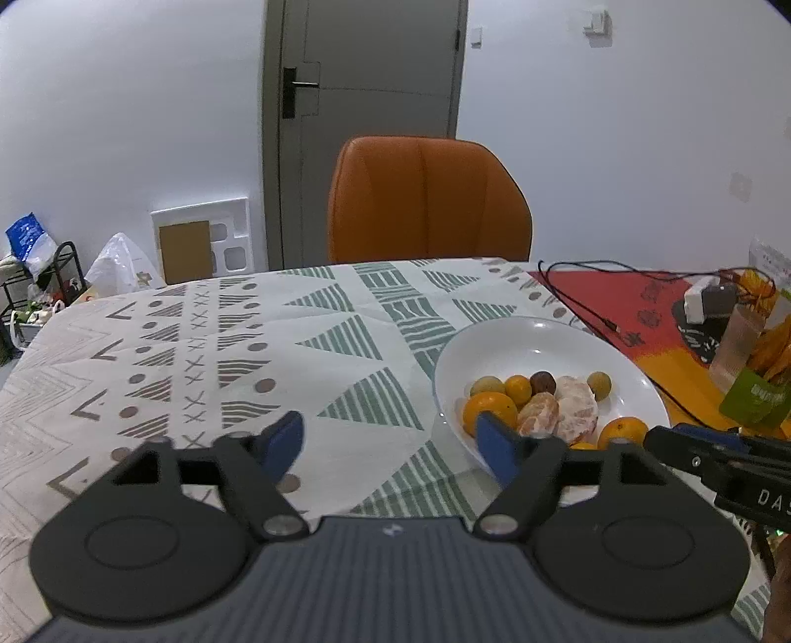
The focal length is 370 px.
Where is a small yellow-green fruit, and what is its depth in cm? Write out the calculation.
Location: (484, 385)
Edge pixels: (471, 387), (502, 383)
Size in pixels = √((502 − 471)² + (387 − 383)²) = 31 px
Physical size ≈ 2.5 cm
Depth = focal length × physical size ÷ size in pixels = 370 × 2.5 ÷ 31 = 29.8 cm
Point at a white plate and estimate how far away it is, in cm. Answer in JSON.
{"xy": [506, 346], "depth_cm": 32.8}
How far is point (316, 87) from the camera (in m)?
1.29
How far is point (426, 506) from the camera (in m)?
0.22
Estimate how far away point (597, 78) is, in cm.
74.7
